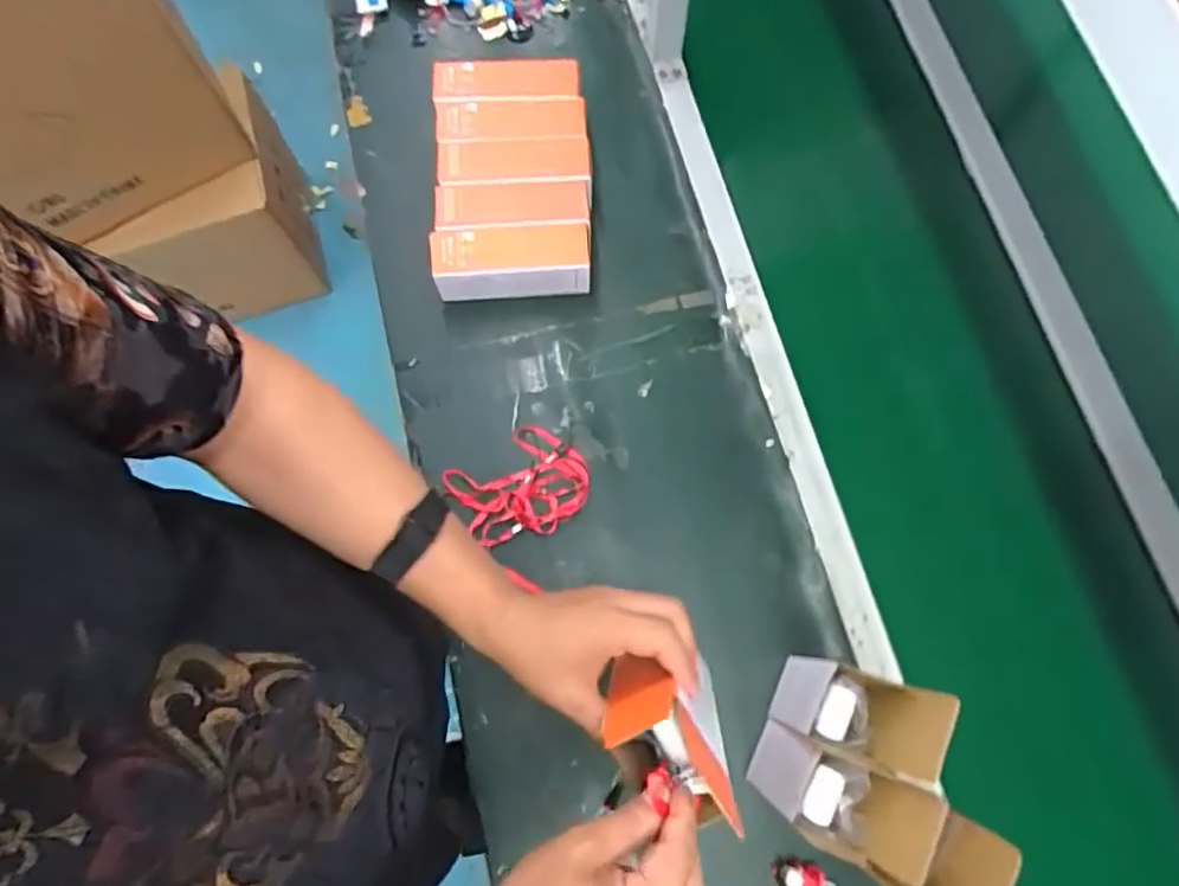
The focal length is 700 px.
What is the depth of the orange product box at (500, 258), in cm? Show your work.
Edge pixels: (430, 267), (591, 257)
Physical size ≈ 18.6 cm
Size in the image = √((591 − 430)² + (267 − 257)²) = 161 px
Distance from the camera = focal length × physical size ÷ size in the image = 700 × 18.6 ÷ 161 = 80.9 cm
